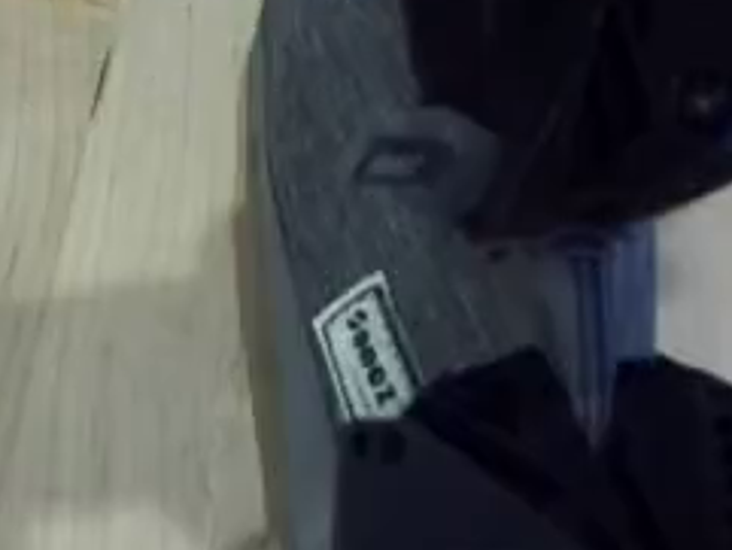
The z-distance from the camera to the white label near 362,344 is 8 in.
Between the spot at 126,305 and the spot at 475,7, the nearer to the camera turns out to be the spot at 475,7.
The distance of the white label near 362,344 from the spot at 34,311 is about 4 in.
In camera coordinates, the spot at 299,177 has a depth of 9 in.
Of the spot at 472,493 and the spot at 359,253, the lower depth value goes to the spot at 472,493.
Along the camera's viewing axis, the spot at 34,311 is 11 in out.
From the viewpoint of this photo, the spot at 62,4 is 14 in away.
